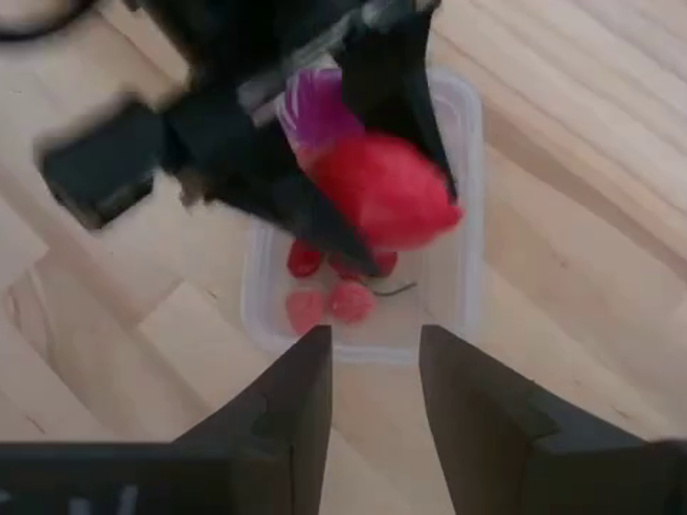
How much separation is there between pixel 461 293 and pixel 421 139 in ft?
0.438

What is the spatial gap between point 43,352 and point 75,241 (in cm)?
7.2

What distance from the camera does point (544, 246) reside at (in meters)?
0.306

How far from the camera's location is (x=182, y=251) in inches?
11.80

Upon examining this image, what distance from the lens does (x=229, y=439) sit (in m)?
0.057

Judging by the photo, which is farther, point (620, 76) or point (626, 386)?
point (620, 76)

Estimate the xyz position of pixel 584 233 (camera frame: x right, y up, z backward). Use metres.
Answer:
(0.160, 0.016, -0.309)

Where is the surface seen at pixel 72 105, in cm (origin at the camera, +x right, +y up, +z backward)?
(-19.3, 10.8, -32.7)

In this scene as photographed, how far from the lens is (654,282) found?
301 millimetres

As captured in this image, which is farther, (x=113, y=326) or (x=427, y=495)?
(x=113, y=326)

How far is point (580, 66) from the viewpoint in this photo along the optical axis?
34.4 cm

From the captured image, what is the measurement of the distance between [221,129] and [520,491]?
12.2cm

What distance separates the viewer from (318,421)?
77 millimetres

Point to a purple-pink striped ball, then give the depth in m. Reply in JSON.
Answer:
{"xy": [317, 106], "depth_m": 0.242}

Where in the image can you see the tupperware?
(471, 215)

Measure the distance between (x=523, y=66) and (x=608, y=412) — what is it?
0.801 feet

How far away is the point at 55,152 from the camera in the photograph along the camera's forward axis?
0.121 m

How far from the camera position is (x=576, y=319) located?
29.3cm
